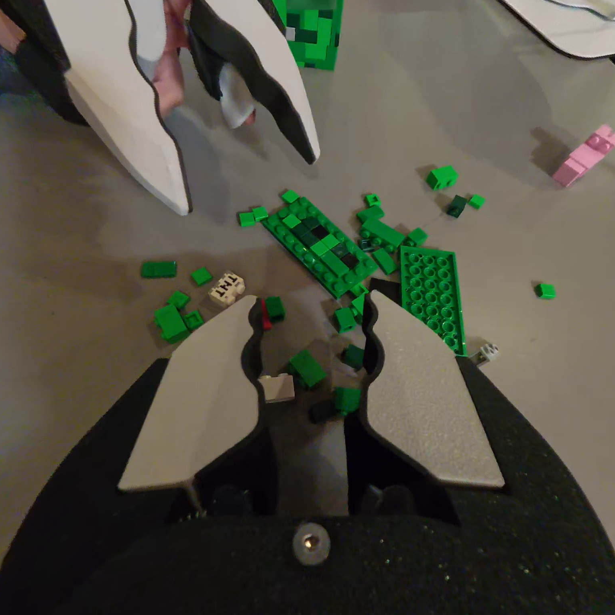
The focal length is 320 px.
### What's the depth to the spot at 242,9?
It's 6.0 inches away.

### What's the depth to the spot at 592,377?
It's 6.4 inches away.

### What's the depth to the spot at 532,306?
It's 7.1 inches away.

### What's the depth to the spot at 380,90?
It's 10.3 inches away.

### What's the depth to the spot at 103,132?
It's 4.9 inches away.

